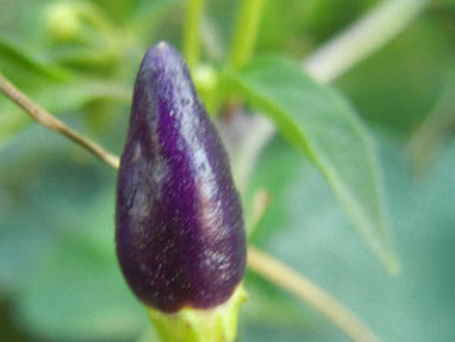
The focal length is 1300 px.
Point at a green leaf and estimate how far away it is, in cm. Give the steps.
Position in the image: (323, 140)
Opposite edges: (260, 60), (394, 267)
Span in the image = sqrt((394 - 260)^2 + (267 - 60)^2) = 247 px
Physical span ≈ 2.5 cm
Distance = focal length * physical span / span in the image = 1300 * 2.5 / 247 = 13.2 cm
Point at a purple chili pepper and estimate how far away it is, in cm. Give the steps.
Position in the image: (175, 196)
Opposite edges: (158, 43), (189, 305)
Span in the image = sqrt((189 - 158)^2 + (305 - 43)^2) = 264 px
Physical span ≈ 2.3 cm
Distance = focal length * physical span / span in the image = 1300 * 2.3 / 264 = 11.3 cm
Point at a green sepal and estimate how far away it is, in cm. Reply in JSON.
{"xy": [199, 330], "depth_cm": 11.8}
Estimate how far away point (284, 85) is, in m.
0.14
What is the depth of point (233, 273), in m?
0.12
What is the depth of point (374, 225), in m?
0.13
